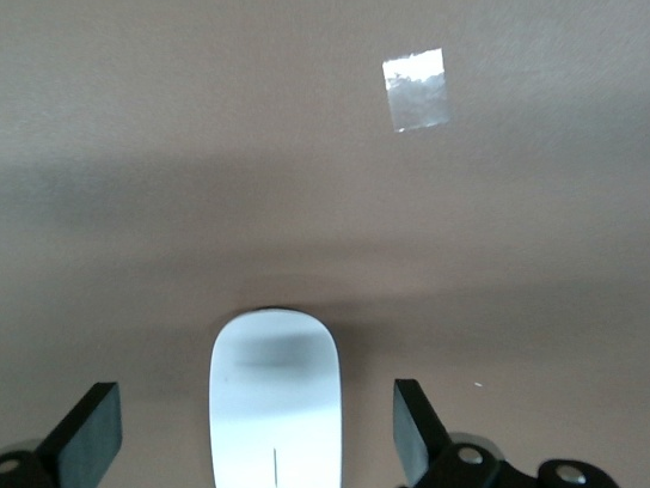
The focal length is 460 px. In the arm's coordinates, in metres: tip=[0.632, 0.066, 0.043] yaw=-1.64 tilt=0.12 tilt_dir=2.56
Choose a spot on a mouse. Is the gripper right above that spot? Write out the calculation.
Mouse: pixel (275, 401)
Where the gripper would land: (270, 336)
Offset right in the image ≈ 0.002 m
Offset up in the image ≈ -0.029 m
Image right, in the arm's axes = (cos(yaw), sin(yaw)) = (cos(-1.64), sin(-1.64)) = (-0.069, -0.998)
Image up, in the arm's axes = (-sin(yaw), cos(yaw)) = (0.998, -0.069)
Move = offset right × image right + offset up × image up = 0.002 × (-0.069, -0.998) + (-0.029) × (0.998, -0.069) = (-0.029, 0.000) m
Goal = tip + move = (0.632, 0.066) + (-0.029, 0.000) = (0.603, 0.066) m
Distance to move = √((-0.029)² + 0.000²) = 0.029 m
Lined up (within 0.02 m)? 0.029 ≥ 0.02, so no
